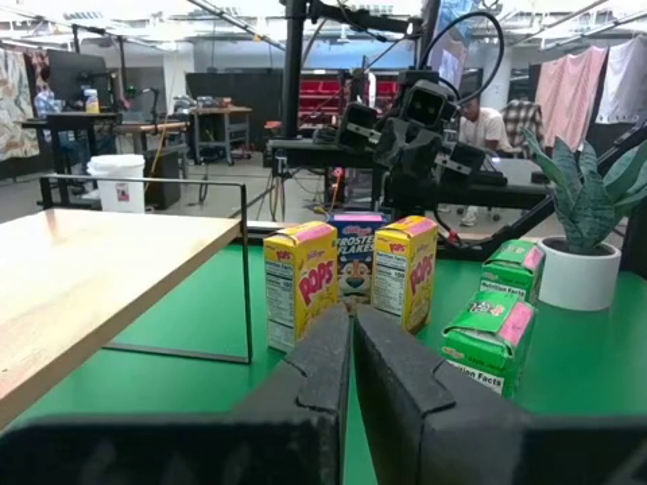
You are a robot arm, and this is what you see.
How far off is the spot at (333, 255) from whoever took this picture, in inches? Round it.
It's 19 inches away.

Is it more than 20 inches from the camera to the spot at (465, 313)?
no

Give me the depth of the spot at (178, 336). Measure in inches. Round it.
About 19 inches.

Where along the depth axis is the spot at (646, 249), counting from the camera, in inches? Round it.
Roughly 27 inches.

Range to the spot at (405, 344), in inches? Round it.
Roughly 3 inches.

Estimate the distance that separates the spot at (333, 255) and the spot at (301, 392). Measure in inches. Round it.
~16 inches

